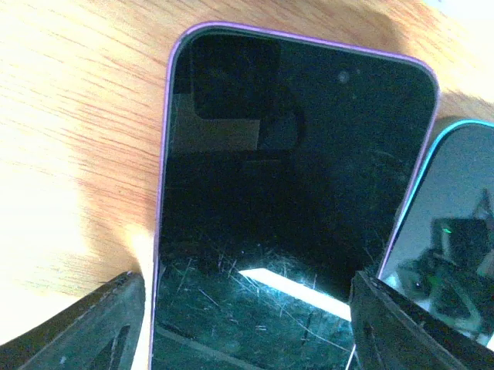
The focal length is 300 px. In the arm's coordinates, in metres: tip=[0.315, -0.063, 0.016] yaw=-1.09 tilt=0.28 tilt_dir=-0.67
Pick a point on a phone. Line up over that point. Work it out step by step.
Phone: at (296, 134)
Going straight down, the gripper lands at: (246, 289)
Error right in the picture ≈ 0.012 m
Error up in the picture ≈ 0.049 m
Picture right, in the arm's axes = (cos(yaw), sin(yaw)) = (cos(-1.09), sin(-1.09)) = (0.462, -0.887)
Picture up, in the arm's axes = (-sin(yaw), cos(yaw)) = (0.887, 0.462)
Move = error right · picture right + error up · picture up = 0.012 · (0.462, -0.887) + 0.049 · (0.887, 0.462) = (0.049, 0.012) m
Target = tip + move = (0.315, -0.063) + (0.049, 0.012) = (0.364, -0.051) m
Distance to move = √(0.049² + 0.012²) = 0.050 m
Lined up to begin with (within 0.02 m)? 0.050 ≥ 0.02, so no
